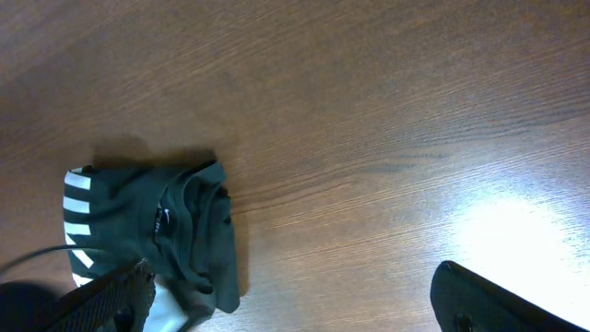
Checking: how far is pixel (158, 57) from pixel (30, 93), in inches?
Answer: 7.9 inches.
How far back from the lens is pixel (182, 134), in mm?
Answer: 368 millimetres.
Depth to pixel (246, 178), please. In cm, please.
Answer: 36.4 centimetres.
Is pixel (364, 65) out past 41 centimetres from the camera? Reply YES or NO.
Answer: NO.
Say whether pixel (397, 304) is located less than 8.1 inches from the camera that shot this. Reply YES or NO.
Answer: NO.
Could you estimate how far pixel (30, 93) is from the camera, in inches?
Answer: 15.7 inches.
